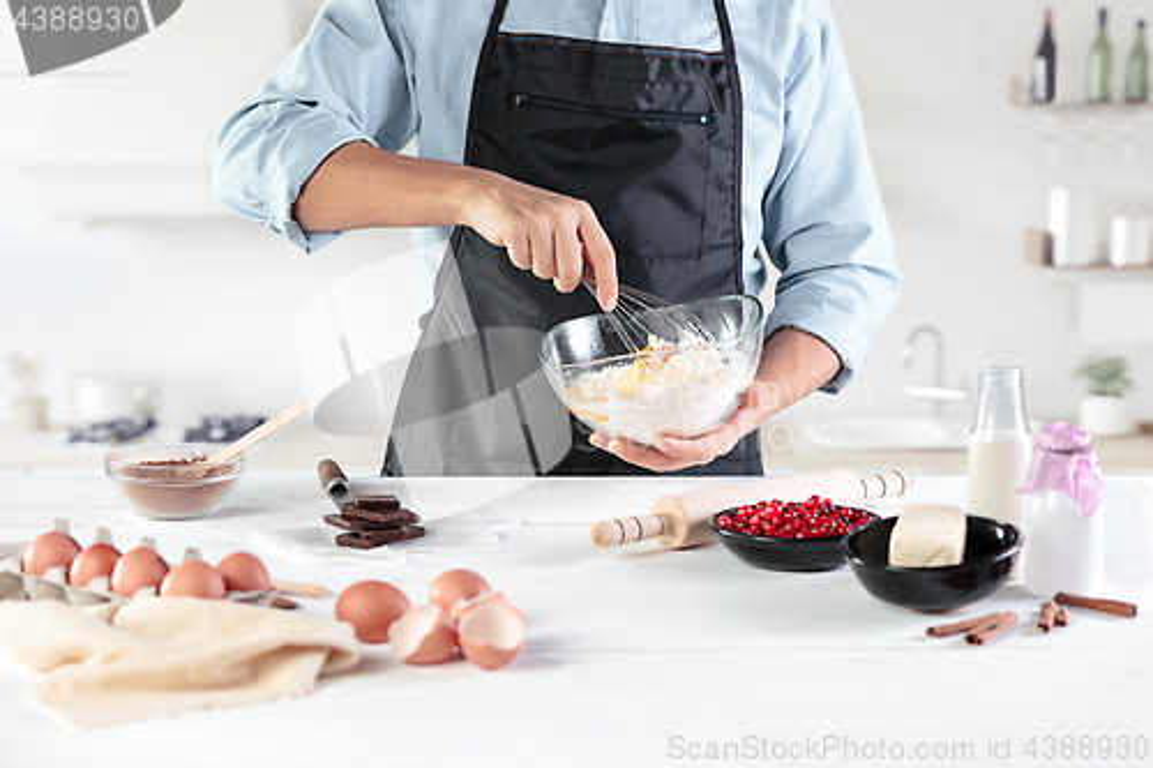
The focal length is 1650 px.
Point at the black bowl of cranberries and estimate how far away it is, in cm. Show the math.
Position in the image: (789, 533)
Edges: (713, 531), (875, 517)
Span in pixels = sqrt((875 - 713)^2 + (531 - 517)^2) = 163 px
True span: about 16.4 cm
Depth = focal length * true span / span in pixels = 1650 * 16.4 / 163 = 166.0 cm
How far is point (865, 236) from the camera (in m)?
2.208
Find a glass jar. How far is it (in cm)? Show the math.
Position in the image: (1064, 515)
Edges: (1061, 423), (1064, 591)
Span in pixels = sqrt((1064 - 1061)^2 + (591 - 423)^2) = 168 px
True span: about 16.2 cm
Depth = focal length * true span / span in pixels = 1650 * 16.2 / 168 = 159.1 cm
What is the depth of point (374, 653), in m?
1.461
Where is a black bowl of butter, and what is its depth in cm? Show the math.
Position in the image: (935, 580)
Edges: (852, 568), (1015, 561)
Span in pixels = sqrt((1015 - 852)^2 + (568 - 561)^2) = 163 px
True span: about 15.2 cm
Depth = focal length * true span / span in pixels = 1650 * 15.2 / 163 = 153.9 cm
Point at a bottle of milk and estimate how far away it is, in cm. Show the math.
Position in the image: (999, 448)
Edges: (999, 365), (1015, 577)
Span in pixels = sqrt((1015 - 999)^2 + (577 - 365)^2) = 213 px
True span: about 21.8 cm
Depth = focal length * true span / span in pixels = 1650 * 21.8 / 213 = 168.9 cm
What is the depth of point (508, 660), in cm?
142.6
